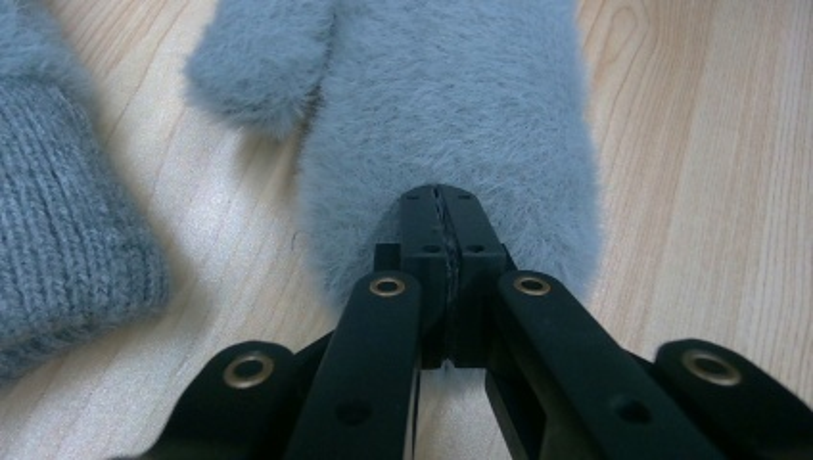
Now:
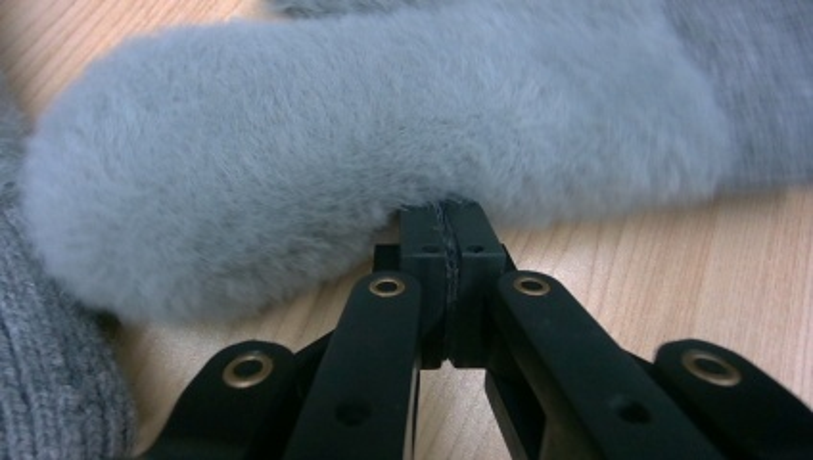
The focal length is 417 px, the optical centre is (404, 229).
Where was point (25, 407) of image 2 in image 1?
[80, 239]
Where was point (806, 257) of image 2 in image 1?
[770, 166]
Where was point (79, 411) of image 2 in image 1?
[124, 250]
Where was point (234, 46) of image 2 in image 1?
out of view
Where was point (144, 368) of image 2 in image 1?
[171, 247]
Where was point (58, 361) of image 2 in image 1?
[104, 208]
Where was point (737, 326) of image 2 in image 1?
[710, 222]
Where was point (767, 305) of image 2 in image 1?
[737, 205]
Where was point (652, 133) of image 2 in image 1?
moved
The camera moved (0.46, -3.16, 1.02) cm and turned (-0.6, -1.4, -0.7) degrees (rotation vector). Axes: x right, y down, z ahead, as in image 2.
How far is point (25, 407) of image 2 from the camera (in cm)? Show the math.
Match in image 1: (80, 239)
Lens distortion: small
Without the rotation = (80, 239) rotated by (0.6, 1.4, 0.7) degrees = (96, 231)
Parallax in y = 231 − 407 = -176 px
Pixels from centre = 231 − 229 = 2 px
Depth = (focal length × move down − pixels from centre × move ahead) ÷ parallax = (417 × (-3.16) − 2 × 1.02) ÷ (-176) = (-1317.72 − 2.04) ÷ (-176) = -1319.76 ÷ (-176) = 7.5 cm
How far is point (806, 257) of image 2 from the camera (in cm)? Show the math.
Match in image 1: (770, 166)
Lens distortion: small
Without the rotation = (770, 166) rotated by (0.6, 1.4, 0.7) degrees = (790, 165)
Parallax in y = 165 − 257 = -92 px
Pixels from centre = 165 − 229 = -64 px
Depth = (focal length × move down − pixels from centre × move ahead) ÷ parallax = (417 × (-3.16) − (-64) × 1.02) ÷ (-92) = (-1317.72 − (-65.28)) ÷ (-92) = -1252.44 ÷ (-92) = 13.6 cm
